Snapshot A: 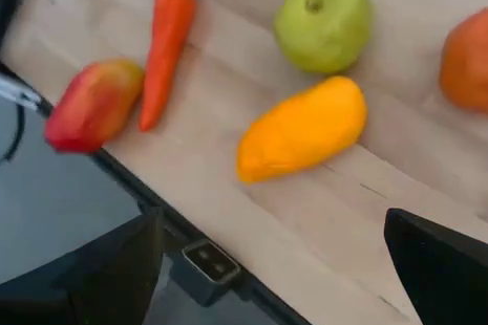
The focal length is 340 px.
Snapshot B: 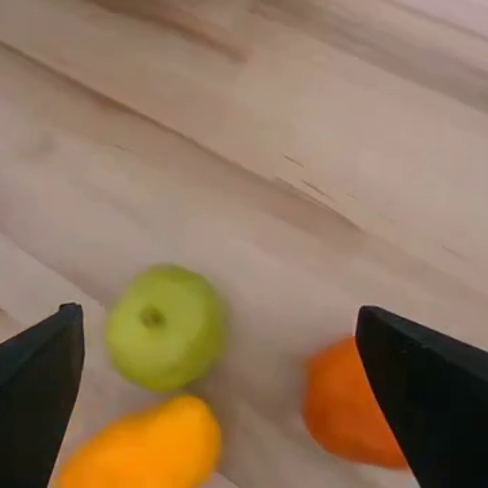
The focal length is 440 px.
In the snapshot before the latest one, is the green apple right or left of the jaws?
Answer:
Right.
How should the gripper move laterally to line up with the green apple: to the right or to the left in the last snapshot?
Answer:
Left.
